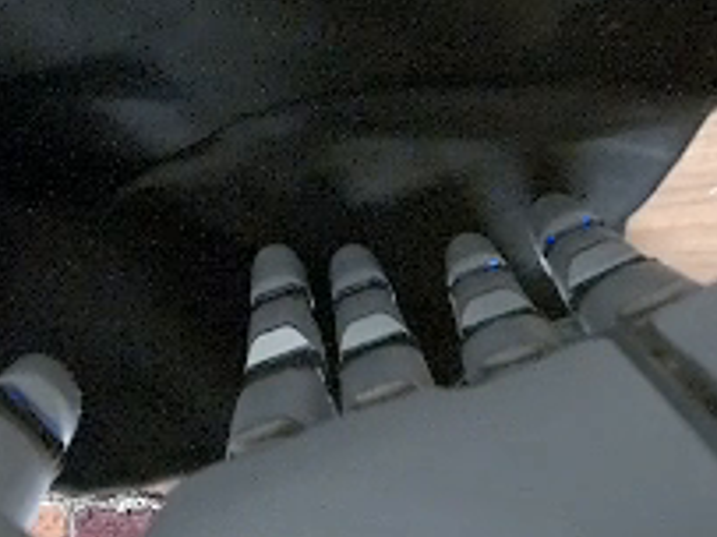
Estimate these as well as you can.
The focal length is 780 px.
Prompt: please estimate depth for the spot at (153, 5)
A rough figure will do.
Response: About 13 cm.

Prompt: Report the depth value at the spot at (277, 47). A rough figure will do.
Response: About 14 cm.

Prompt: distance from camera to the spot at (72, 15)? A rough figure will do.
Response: About 14 cm.

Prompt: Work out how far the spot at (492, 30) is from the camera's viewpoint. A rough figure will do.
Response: About 14 cm.

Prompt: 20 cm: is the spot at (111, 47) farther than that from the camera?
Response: No.

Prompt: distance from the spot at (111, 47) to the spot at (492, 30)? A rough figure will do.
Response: About 7 cm.

